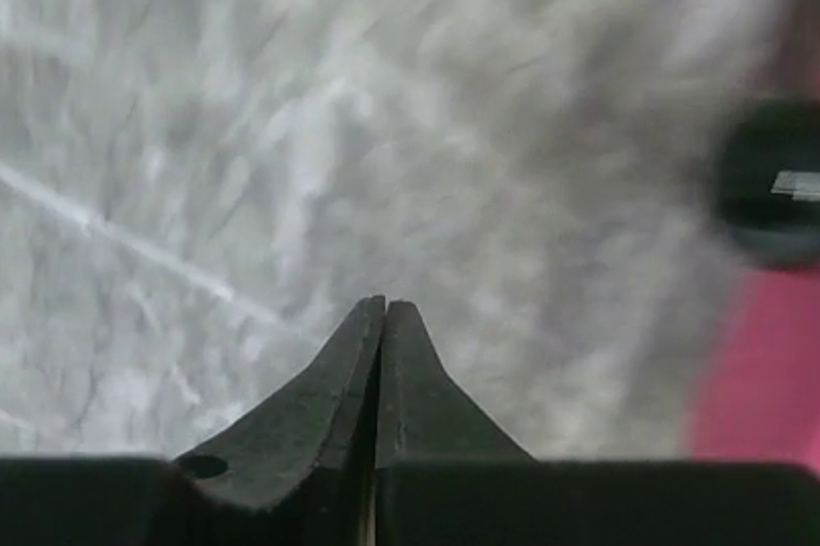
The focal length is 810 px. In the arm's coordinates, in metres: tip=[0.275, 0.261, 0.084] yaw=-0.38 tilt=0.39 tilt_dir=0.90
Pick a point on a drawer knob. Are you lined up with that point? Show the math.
Drawer knob: at (792, 185)
Where the gripper would land: (365, 164)
Offset right in the picture ≈ 0.064 m
Offset up in the picture ≈ 0.031 m, ignoring height (the point only appears below the landing spot because of the viewpoint)
Picture right, in the arm's axes = (cos(yaw), sin(yaw)) = (cos(-0.38), sin(-0.38)) = (0.929, -0.371)
Picture up, in the arm's axes = (-sin(yaw), cos(yaw)) = (0.371, 0.929)
Move = offset right × picture right + offset up × picture up = 0.064 × (0.929, -0.371) + 0.031 × (0.371, 0.929) = (0.071, 0.005) m
Target = tip + move = (0.275, 0.261) + (0.071, 0.005) = (0.346, 0.266) m
Length of the move = √(0.071² + 0.005²) = 0.071 m
Lined up (within 0.02 m)? 0.071 ≥ 0.02, so no
